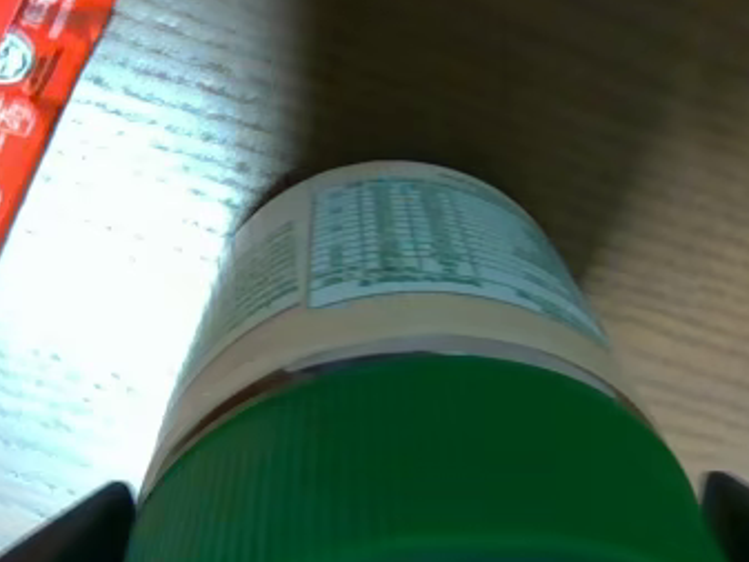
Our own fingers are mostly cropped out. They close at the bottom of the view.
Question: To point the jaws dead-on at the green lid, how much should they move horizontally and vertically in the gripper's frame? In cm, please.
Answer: 0.2 to the right, 3.0 up

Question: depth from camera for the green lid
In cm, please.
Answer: 5.6

